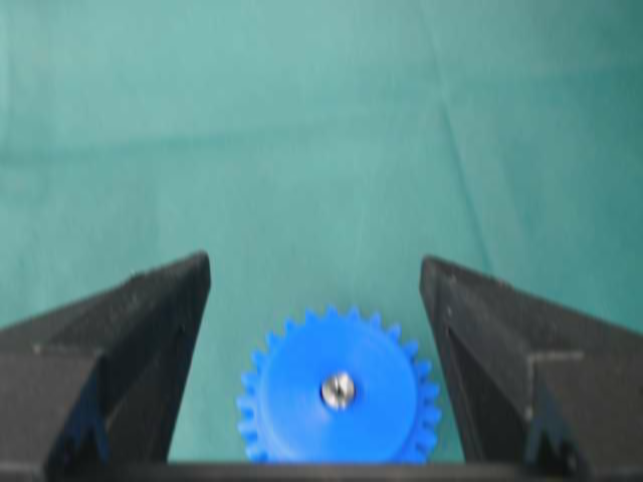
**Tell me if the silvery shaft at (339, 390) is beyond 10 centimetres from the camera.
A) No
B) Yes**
B)

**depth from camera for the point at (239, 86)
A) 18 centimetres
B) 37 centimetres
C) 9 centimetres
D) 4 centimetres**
B)

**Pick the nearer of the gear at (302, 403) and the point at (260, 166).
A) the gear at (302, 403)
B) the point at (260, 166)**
A)

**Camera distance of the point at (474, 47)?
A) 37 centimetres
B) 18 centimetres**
A)

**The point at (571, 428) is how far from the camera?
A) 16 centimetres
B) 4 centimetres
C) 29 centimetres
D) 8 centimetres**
D)

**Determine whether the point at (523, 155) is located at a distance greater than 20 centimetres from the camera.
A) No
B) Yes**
B)

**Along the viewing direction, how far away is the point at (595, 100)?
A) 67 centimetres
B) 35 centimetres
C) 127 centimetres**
B)

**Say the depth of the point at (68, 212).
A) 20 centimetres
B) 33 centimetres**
B)

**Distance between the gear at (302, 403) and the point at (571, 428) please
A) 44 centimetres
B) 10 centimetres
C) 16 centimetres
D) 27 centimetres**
C)

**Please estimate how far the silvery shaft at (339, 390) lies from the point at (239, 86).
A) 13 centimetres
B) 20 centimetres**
B)

